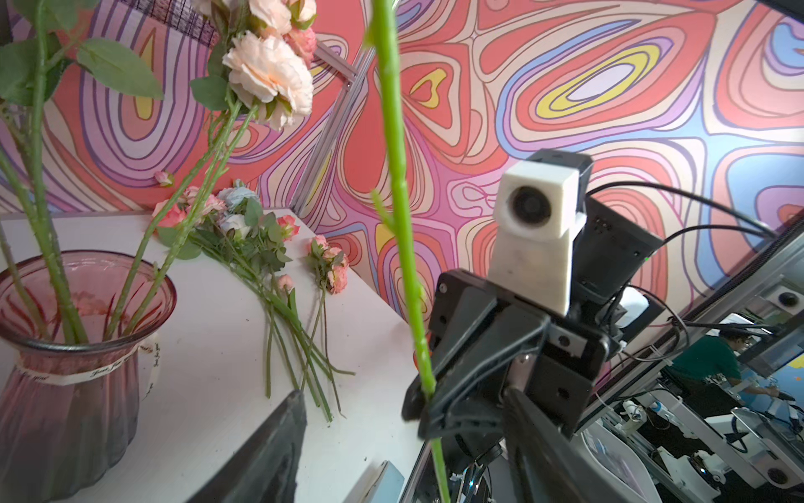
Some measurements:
how far to strafe and how far to raise or lower to aim at the purple vase
I need it in centimeters. Use a full sentence.
Answer:
You point straight at the purple vase after moving 26.5 cm to the left and 14.1 cm down.
